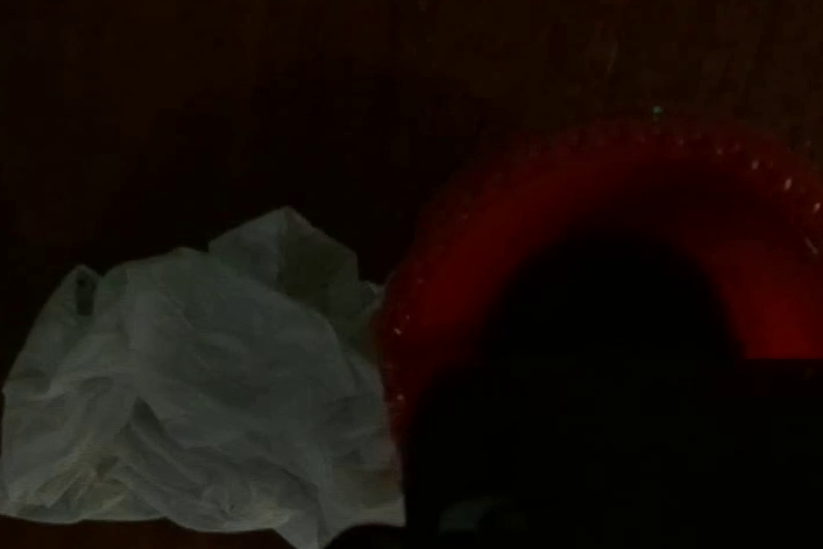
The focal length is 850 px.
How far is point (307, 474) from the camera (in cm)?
28.9
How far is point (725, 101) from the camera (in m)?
0.268
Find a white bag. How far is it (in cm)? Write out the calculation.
Pixel: (194, 417)
Opposite edges: (186, 525), (220, 236)
Span in the image = sqrt((220 - 186)**2 + (525 - 236)**2) = 291 px
True span ~ 10.0 cm
Depth = focal length * true span / span in the image = 850 * 10.0 / 291 = 29.2 cm
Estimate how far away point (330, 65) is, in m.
0.265
